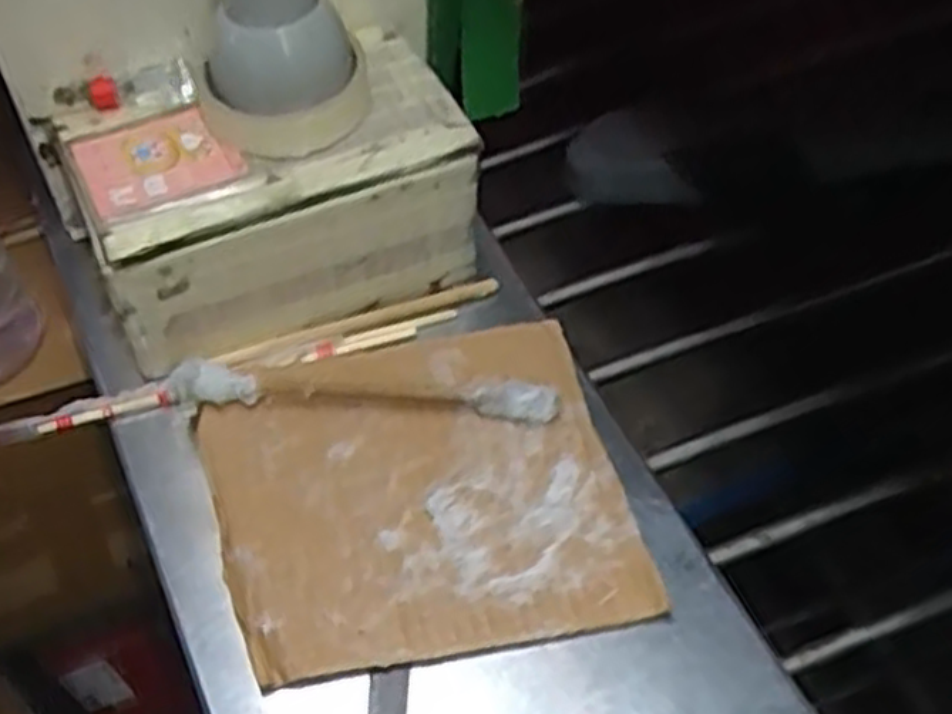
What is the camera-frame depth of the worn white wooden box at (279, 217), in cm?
53.6
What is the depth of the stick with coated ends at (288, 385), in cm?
50.3
